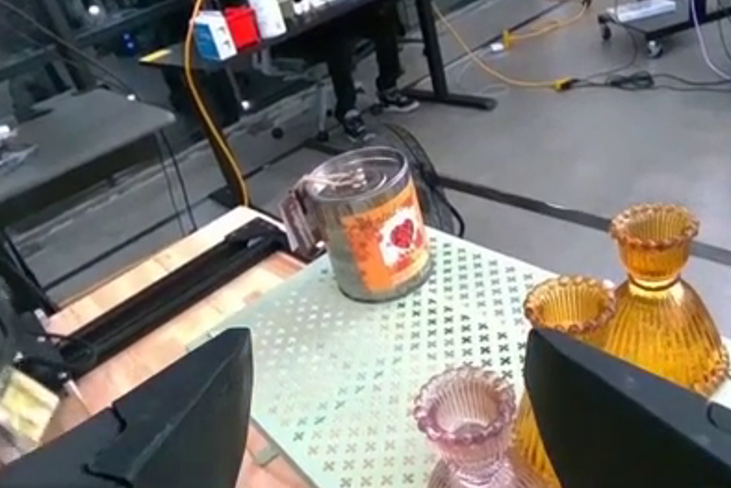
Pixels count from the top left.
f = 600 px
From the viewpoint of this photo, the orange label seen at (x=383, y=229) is 16.3 inches away.
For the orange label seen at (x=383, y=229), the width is 2.2 inches.
